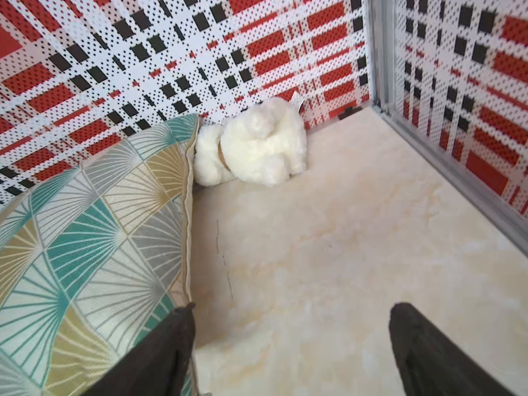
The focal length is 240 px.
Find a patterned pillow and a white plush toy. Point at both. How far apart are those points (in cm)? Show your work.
Patterned pillow: pixel (64, 243), depth ≈ 25.9 cm
White plush toy: pixel (260, 146), depth ≈ 40.4 cm
Offset across the image ≈ 22.8 cm
Depth offset = 40.4 - 25.9 = 14.5 cm
Total distance = √(offset across the image² + depth offset²) = √(22.8² + 14.5²) = 27.0 cm
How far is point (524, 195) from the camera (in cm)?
31.2
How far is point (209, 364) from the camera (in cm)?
29.9
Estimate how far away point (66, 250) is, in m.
0.254
